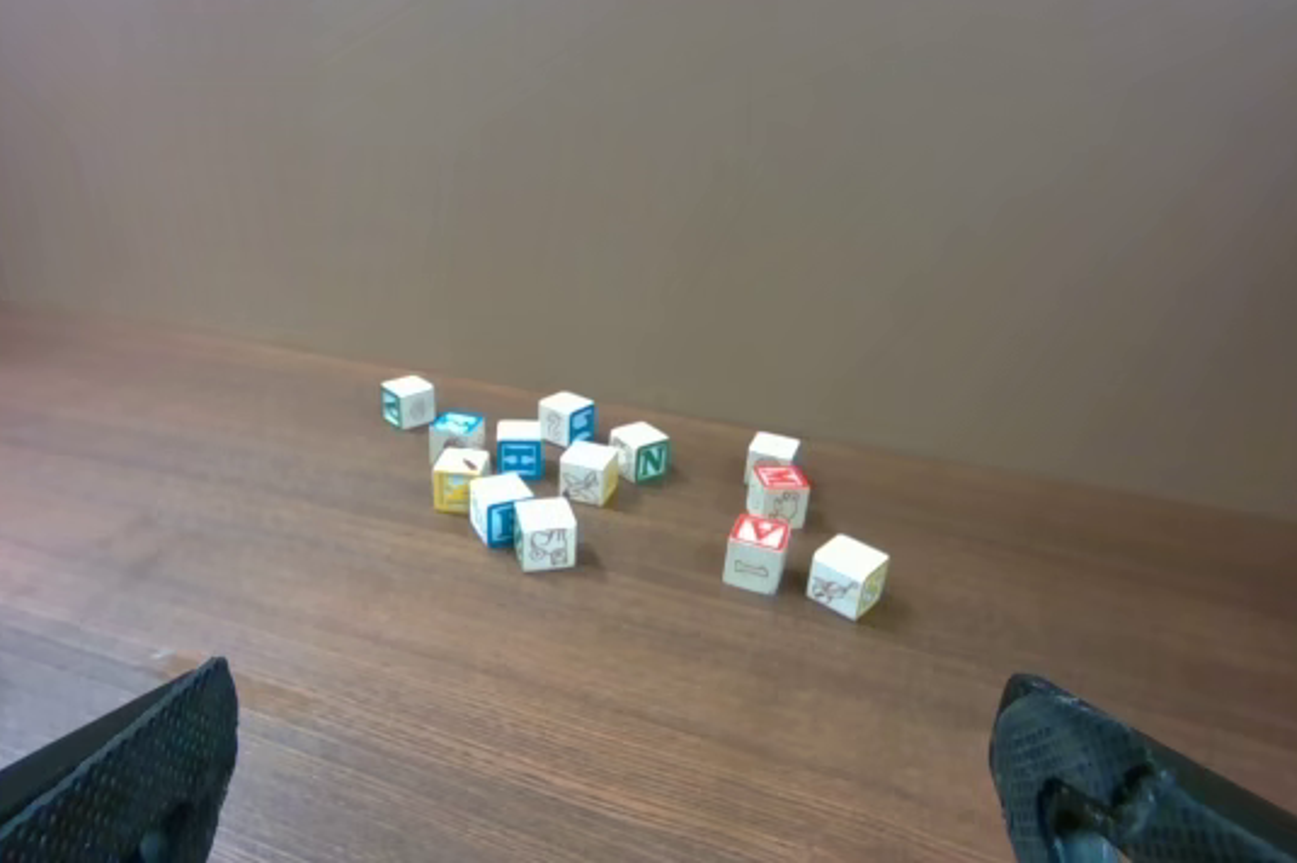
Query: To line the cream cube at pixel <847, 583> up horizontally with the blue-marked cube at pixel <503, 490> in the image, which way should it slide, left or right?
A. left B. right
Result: A.
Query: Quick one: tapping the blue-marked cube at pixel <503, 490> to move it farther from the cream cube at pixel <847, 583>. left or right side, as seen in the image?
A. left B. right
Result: B.
